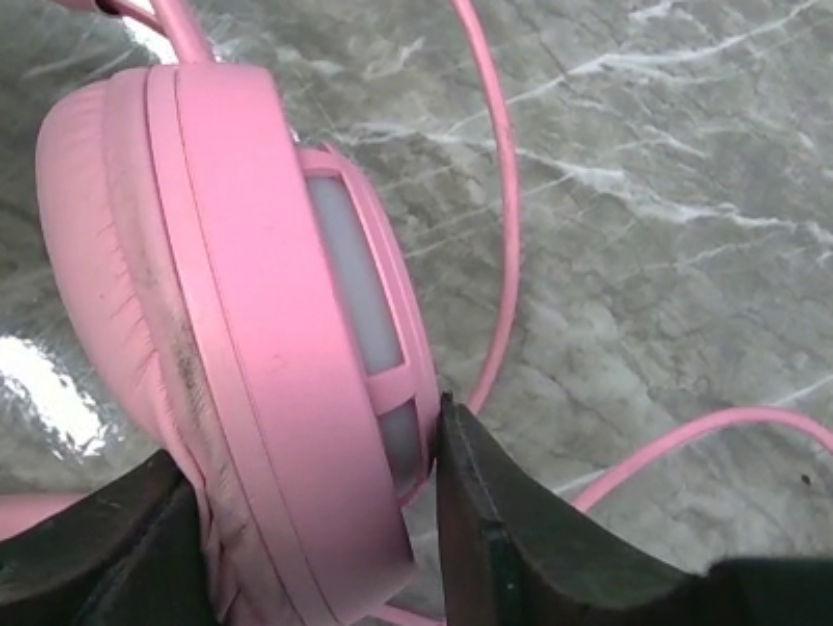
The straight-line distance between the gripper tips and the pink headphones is 1.9 inches.
